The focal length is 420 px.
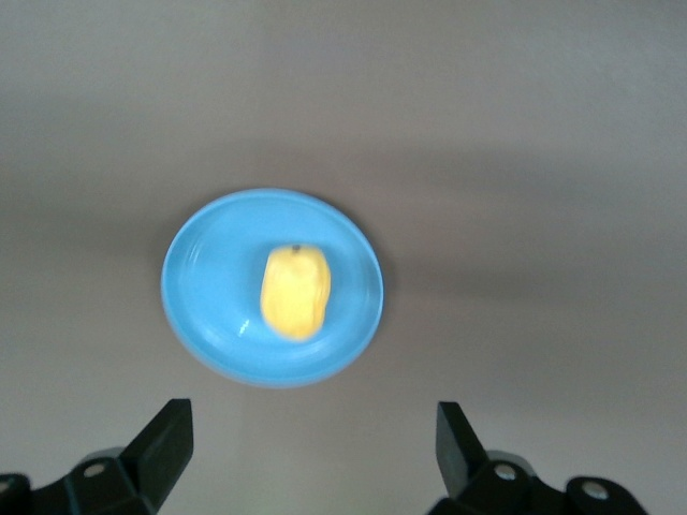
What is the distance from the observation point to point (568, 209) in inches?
14.80

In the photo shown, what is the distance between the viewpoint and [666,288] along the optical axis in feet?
1.34

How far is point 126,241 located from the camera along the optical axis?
1.255ft

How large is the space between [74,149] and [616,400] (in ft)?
1.99

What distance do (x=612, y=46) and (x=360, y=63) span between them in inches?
7.82

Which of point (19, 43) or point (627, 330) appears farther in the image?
point (627, 330)

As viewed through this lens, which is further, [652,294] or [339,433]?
[339,433]

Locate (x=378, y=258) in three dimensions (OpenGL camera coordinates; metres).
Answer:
(0.030, 0.001, -0.393)

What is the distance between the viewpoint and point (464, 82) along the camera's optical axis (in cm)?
33.2

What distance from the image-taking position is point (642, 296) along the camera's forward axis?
413 mm

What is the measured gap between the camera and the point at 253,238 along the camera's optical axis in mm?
377

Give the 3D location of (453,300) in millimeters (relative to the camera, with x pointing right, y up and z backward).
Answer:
(106, -41, -412)

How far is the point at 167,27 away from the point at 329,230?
0.20 m

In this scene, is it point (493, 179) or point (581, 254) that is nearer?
point (493, 179)

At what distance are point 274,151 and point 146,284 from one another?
0.18 metres

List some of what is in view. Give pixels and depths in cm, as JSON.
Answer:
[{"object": "potato", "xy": [294, 290], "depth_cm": 35.1}]

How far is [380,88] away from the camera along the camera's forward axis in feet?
1.09

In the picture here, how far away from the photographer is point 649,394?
463mm
